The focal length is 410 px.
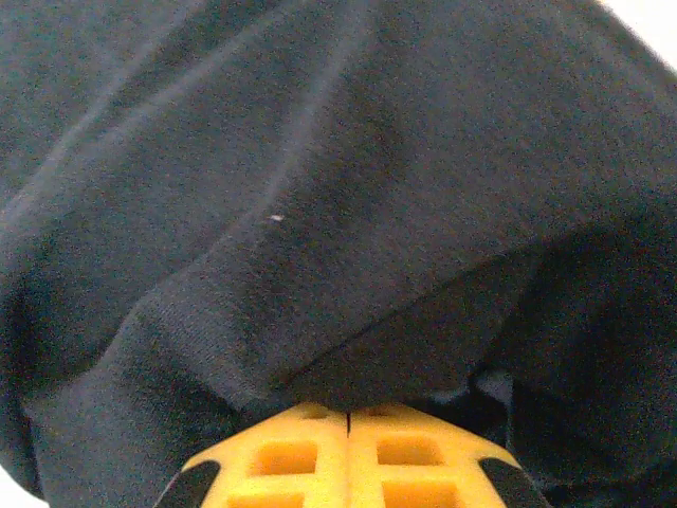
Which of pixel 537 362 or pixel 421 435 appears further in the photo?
pixel 537 362

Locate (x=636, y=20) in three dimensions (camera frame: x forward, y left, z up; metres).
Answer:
(0.141, -0.102, 0.080)

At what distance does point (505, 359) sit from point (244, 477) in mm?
62

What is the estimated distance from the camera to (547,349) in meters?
0.093

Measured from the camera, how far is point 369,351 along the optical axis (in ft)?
0.270

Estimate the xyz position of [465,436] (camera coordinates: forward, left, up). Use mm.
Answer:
(69, -21, -31)

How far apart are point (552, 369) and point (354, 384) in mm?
47

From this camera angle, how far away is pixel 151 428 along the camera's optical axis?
9.3 centimetres

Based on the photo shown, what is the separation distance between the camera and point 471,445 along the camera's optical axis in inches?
2.61

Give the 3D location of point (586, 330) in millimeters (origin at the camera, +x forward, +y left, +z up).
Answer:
(94, -56, -18)

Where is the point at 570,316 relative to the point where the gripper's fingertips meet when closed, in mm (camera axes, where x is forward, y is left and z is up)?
(1, -51, 21)

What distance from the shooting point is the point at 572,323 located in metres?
0.094

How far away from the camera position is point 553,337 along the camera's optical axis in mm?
94

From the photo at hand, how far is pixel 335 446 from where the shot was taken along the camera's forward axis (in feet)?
0.220

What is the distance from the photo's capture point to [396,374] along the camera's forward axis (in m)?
0.083

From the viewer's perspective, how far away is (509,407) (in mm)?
96

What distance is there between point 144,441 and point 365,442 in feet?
0.185

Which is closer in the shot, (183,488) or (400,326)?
(183,488)

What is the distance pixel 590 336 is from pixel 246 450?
7.9cm

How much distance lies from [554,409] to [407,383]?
4.0 centimetres

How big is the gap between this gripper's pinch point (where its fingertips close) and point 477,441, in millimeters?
34

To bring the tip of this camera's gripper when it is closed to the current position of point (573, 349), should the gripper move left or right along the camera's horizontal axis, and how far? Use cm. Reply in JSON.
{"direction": "right", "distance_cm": 5.2}

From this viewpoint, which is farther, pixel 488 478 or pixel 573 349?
pixel 573 349
